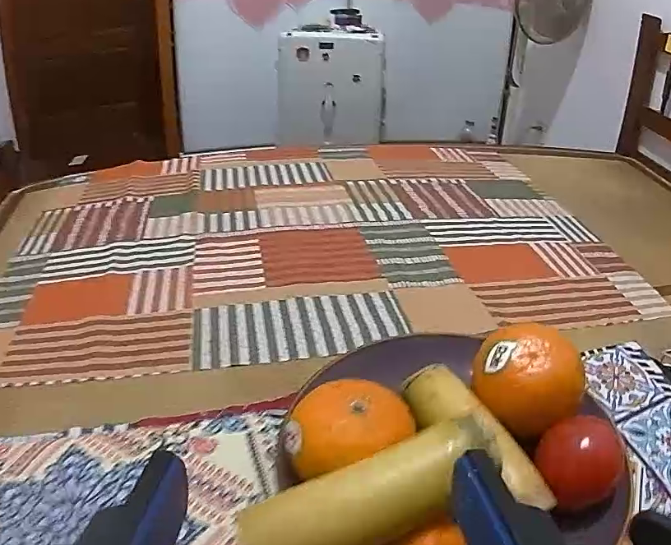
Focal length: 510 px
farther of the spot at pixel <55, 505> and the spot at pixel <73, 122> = spot at pixel <73, 122>
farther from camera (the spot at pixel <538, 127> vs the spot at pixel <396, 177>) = spot at pixel <538, 127>
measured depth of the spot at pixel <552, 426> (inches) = 9.8
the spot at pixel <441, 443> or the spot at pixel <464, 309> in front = spot at pixel <441, 443>
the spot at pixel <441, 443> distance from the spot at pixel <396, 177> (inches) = 38.9
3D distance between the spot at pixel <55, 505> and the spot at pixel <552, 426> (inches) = 11.1
